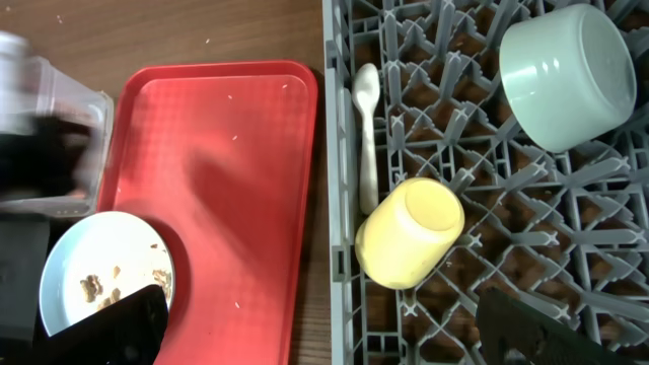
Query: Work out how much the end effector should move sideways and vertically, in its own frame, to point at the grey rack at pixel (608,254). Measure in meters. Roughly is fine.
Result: 0.25 right, 0.11 down
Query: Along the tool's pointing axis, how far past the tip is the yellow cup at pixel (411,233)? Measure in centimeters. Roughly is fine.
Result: 13
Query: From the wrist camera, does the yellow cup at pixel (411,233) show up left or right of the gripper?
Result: right
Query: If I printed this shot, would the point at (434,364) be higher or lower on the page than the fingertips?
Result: lower
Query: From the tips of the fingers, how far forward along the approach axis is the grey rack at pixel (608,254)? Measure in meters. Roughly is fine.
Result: 0.17
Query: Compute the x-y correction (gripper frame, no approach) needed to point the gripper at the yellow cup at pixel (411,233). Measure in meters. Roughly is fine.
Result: 0.06 right, 0.06 down
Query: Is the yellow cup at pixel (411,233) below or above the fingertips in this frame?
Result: above
